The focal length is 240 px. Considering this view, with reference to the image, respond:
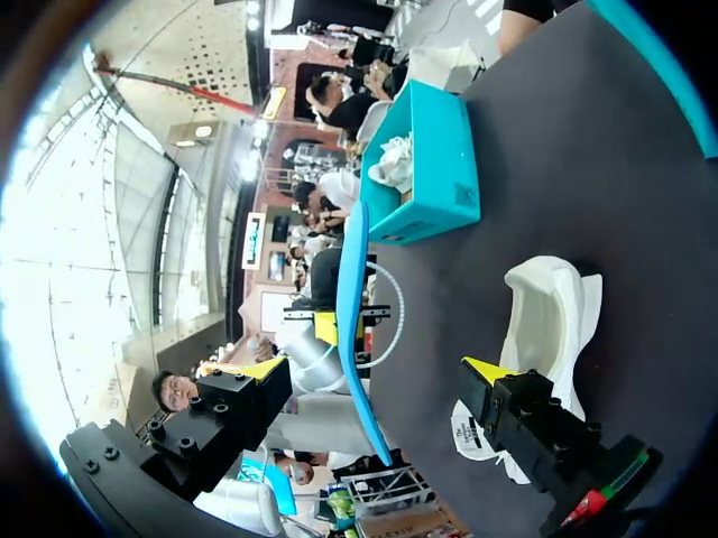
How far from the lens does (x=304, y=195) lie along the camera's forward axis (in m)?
2.148

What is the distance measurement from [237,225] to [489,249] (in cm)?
750.9

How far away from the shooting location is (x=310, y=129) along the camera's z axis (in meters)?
5.301

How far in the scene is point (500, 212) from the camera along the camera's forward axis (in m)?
0.341

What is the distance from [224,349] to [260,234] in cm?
361.9

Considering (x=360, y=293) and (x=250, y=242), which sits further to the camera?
(x=250, y=242)

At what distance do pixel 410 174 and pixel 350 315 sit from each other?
0.497m

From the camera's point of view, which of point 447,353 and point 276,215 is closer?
point 447,353

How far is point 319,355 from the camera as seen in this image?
44.0 cm

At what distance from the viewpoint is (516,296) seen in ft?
0.714

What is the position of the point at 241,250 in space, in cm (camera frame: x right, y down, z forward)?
(-416.0, -78.7, 649.8)

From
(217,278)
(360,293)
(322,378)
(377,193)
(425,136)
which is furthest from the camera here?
(217,278)

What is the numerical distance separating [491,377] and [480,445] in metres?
0.125

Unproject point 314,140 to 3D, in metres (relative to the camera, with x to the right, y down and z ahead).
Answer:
(-1.624, -3.615, 5.433)

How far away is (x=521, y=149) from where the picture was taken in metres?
0.284

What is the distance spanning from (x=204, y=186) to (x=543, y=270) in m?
7.328

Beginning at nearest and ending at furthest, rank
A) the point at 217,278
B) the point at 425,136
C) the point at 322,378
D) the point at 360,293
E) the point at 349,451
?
the point at 360,293 < the point at 425,136 < the point at 322,378 < the point at 349,451 < the point at 217,278

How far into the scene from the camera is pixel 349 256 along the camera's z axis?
7.18 inches

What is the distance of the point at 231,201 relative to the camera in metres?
5.848

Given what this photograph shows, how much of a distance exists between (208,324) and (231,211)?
349.5 centimetres

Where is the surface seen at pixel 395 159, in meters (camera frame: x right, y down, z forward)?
(0.049, -0.282, 0.524)

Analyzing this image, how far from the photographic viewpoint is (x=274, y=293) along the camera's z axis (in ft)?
21.747

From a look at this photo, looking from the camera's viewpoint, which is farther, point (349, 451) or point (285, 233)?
point (285, 233)
